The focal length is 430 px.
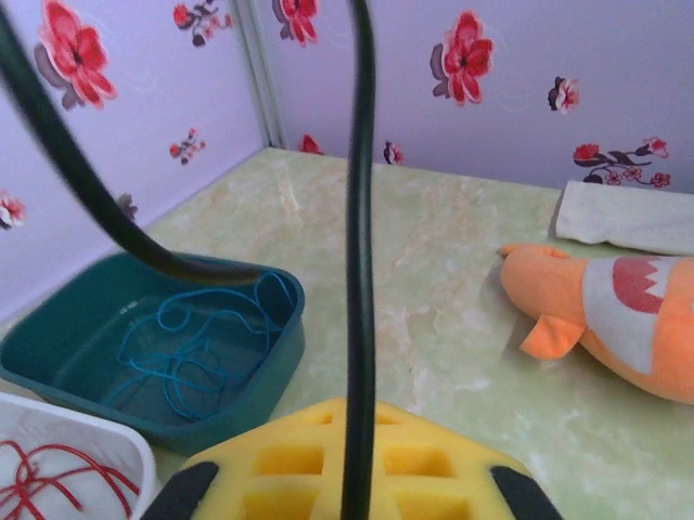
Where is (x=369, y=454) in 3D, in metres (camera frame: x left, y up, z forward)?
(-0.003, -0.027, 0.058)

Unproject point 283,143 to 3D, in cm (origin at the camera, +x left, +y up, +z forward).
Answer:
(12.3, 22.4, 82.3)

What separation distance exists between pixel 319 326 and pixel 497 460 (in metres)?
0.351

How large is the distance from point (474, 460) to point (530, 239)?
449 millimetres

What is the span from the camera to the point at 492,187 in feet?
1.856

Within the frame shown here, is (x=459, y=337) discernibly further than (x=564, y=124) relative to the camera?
No

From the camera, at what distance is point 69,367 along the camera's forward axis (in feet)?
1.308

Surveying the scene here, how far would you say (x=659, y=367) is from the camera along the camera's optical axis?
0.262m

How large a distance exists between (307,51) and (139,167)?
0.322 m

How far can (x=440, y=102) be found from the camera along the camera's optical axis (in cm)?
62.6

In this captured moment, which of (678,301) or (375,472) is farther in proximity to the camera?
(678,301)

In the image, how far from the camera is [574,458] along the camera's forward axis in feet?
0.930

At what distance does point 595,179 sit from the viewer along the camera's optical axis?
57.6cm

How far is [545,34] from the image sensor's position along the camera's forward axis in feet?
1.673

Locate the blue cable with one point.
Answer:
(196,348)

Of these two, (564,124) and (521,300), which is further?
(564,124)

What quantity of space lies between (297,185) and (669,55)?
1.567 ft

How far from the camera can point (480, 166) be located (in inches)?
25.63
